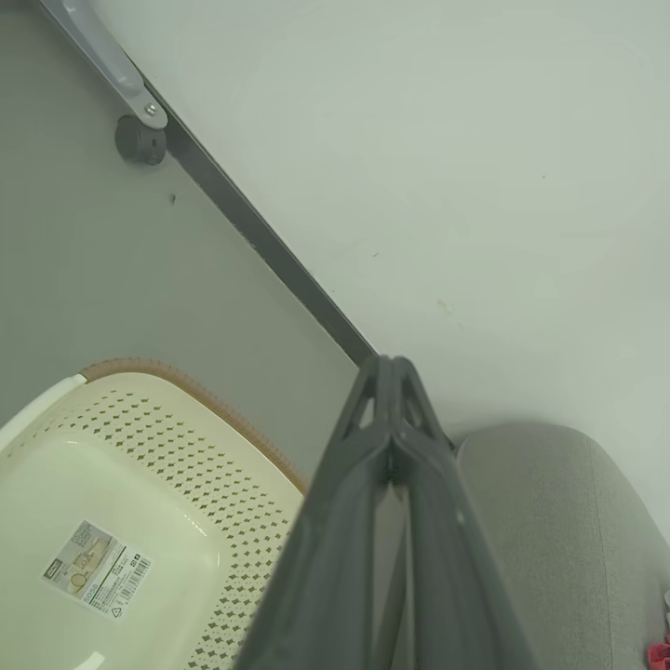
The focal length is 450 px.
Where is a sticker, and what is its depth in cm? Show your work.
Position in the image: (98, 570)
Edges: (61, 549), (135, 592)
Size in the image = √((135 − 61)² + (592 − 549)²) = 86 px
Actual size ≈ 7.9 cm
Depth = focal length × actual size / size in the image = 450 × 7.9 / 86 = 41.3 cm
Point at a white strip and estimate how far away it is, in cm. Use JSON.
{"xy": [44, 403], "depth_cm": 28.0}
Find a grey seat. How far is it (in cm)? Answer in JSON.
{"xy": [586, 559], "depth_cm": 56.3}
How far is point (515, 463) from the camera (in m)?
0.71
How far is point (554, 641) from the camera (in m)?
0.50
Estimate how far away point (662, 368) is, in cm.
67.8
